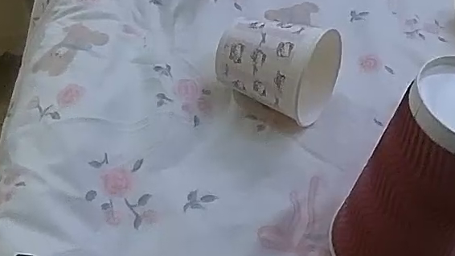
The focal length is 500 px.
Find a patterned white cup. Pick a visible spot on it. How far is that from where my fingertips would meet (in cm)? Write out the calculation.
Where the fingertips would meet: at (260, 251), depth ≈ 13.1 cm
Patterned white cup: at (282, 67), depth ≈ 32.2 cm
Ahead = object depth - fingertip depth = 32.2 - 13.1 = 19.1 cm
Right of the fingertips ≈ 1.4 cm
Down from the fingertips ≈ -7.1 cm
Total distance = √(ahead² + right² + down²) = √(19.1² + 1.4² + (-7.1)²) = 20.4 cm
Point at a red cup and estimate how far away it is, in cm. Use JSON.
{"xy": [452, 146], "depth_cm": 19.8}
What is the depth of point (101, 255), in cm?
27.2
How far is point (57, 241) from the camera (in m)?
0.264
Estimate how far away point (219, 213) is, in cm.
30.1
